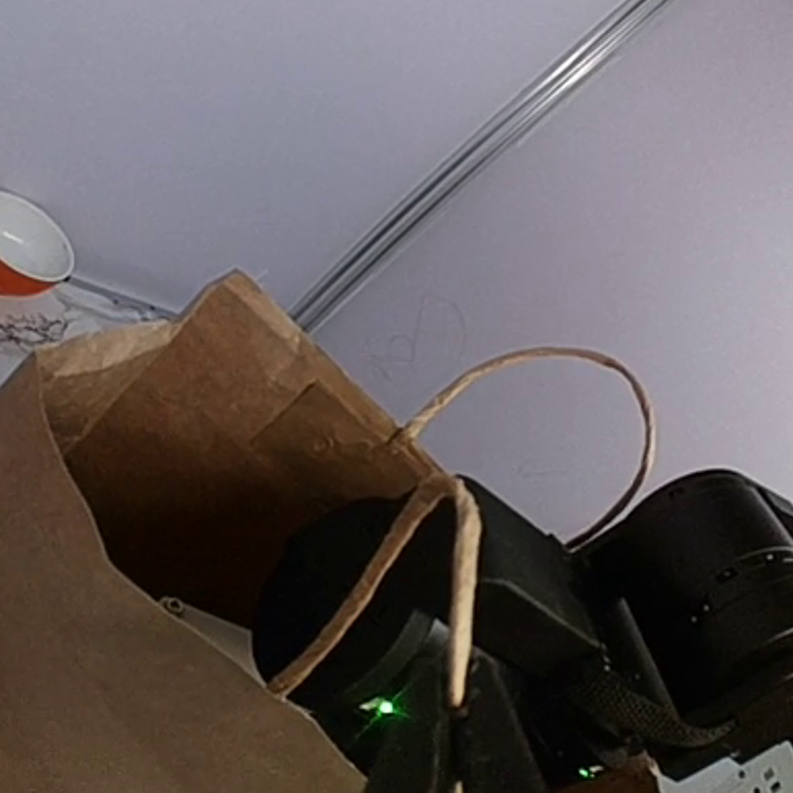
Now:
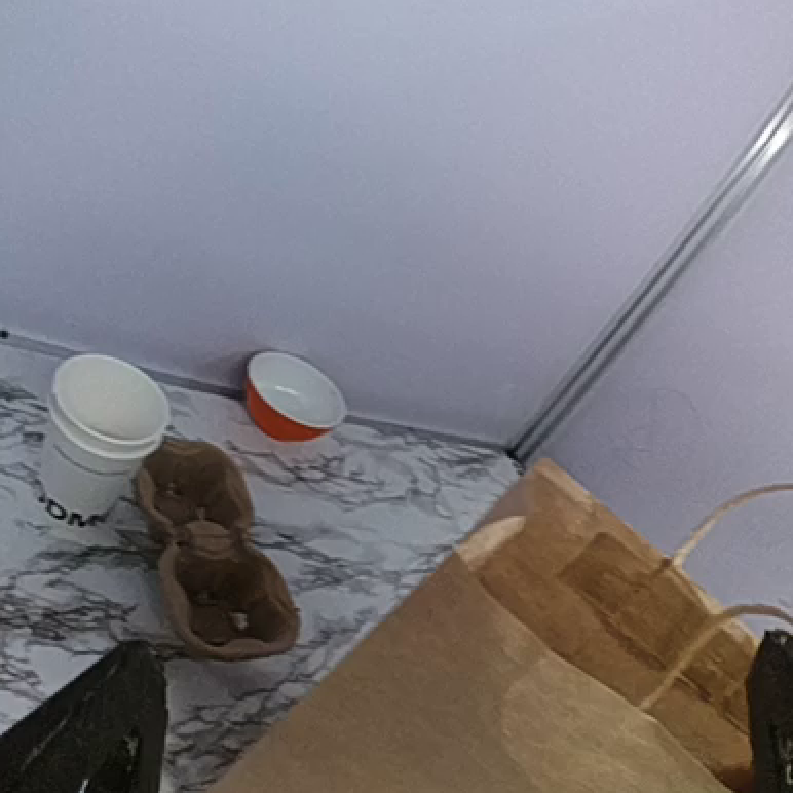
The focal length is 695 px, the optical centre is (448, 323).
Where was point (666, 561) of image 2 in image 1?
[398, 432]
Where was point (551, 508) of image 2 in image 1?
[246, 344]
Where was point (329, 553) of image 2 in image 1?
hidden
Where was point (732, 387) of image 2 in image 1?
[506, 302]
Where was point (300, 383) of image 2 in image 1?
[29, 231]
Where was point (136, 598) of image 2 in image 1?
out of view
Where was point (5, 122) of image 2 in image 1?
out of view
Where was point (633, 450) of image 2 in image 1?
[391, 360]
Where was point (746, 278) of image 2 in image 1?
[537, 191]
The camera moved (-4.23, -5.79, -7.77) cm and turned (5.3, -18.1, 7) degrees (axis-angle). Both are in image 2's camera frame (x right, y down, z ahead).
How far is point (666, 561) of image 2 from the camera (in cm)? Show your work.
Match in image 1: (398, 432)
Lens distortion: too large to triangulate
Estimated depth ≈ 32.8 cm
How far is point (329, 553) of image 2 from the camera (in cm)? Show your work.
Match in image 1: hidden, so can't triangulate
Estimated depth ≈ 63.9 cm
